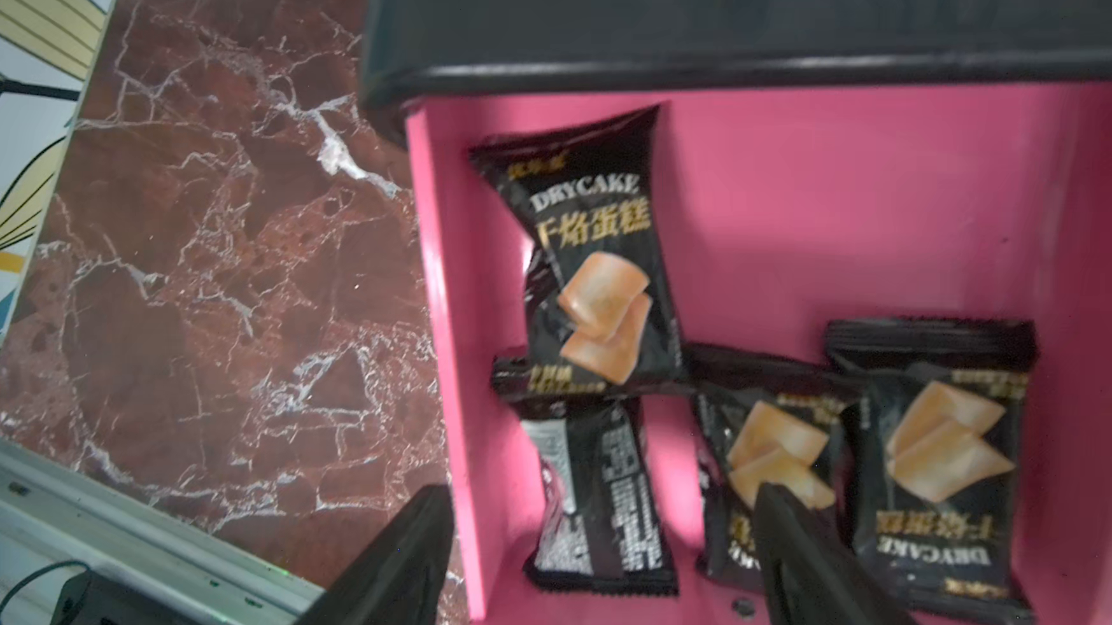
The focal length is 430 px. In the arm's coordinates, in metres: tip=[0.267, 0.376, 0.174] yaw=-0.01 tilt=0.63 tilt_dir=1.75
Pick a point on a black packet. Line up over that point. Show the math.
Black packet: at (931, 520)
Going straight down, the gripper lands at: (620, 460)
Offset right in the image ≈ 0.089 m
Offset up in the image ≈ -0.014 m
Image right, in the arm's axes = (cos(yaw), sin(yaw)) = (cos(-0.01), sin(-0.01)) = (1.000, -0.010)
Image up, in the arm's axes = (-sin(yaw), cos(yaw)) = (0.010, 1.000)
Move = offset right × image right + offset up × image up = 0.089 × (1.000, -0.010) + (-0.014) × (0.010, 1.000) = (0.089, -0.015) m
Target = tip + move = (0.267, 0.376) + (0.089, -0.015) = (0.356, 0.361) m
Length of the move = √(0.089² + (-0.015)²) = 0.090 m
Already lined up (within 0.02 m)? 0.090 ≥ 0.02, so no
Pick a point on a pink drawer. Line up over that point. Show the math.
Pink drawer: at (999, 200)
Going straight down, the gripper lands at: (620, 460)
Offset right in the image ≈ 0.105 m
Offset up in the image ≈ 0.069 m
Image right, in the arm's axes = (cos(yaw), sin(yaw)) = (cos(-0.01), sin(-0.01)) = (1.000, -0.010)
Image up, in the arm's axes = (-sin(yaw), cos(yaw)) = (0.010, 1.000)
Move = offset right × image right + offset up × image up = 0.105 × (1.000, -0.010) + 0.069 × (0.010, 1.000) = (0.106, 0.068) m
Target = tip + move = (0.267, 0.376) + (0.106, 0.068) = (0.373, 0.444) m
Length of the move = √(0.106² + 0.068²) = 0.126 m
Already lined up (within 0.02 m)? 0.126 ≥ 0.02, so no
